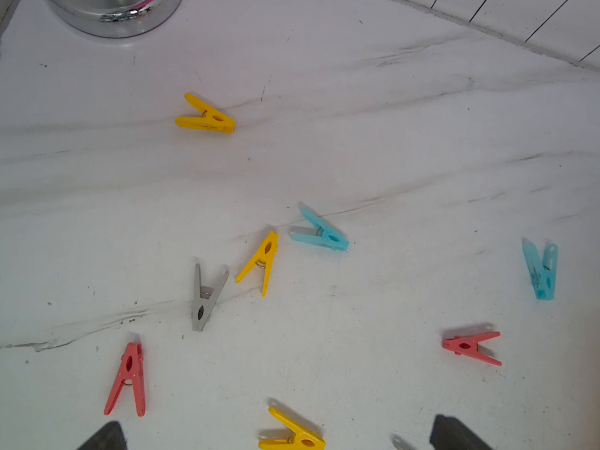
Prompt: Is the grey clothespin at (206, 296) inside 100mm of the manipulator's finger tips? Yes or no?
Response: no

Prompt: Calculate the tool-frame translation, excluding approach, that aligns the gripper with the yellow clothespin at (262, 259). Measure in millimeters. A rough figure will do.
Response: 7mm to the left, 48mm down

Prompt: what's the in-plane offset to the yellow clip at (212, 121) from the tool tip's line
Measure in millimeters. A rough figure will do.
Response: 56mm to the left, 57mm up

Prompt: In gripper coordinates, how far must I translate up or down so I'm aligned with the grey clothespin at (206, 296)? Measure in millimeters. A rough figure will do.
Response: 73mm down

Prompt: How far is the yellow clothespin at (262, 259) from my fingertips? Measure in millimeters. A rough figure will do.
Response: 200mm

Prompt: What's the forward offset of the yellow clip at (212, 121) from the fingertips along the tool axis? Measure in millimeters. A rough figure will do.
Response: 266mm

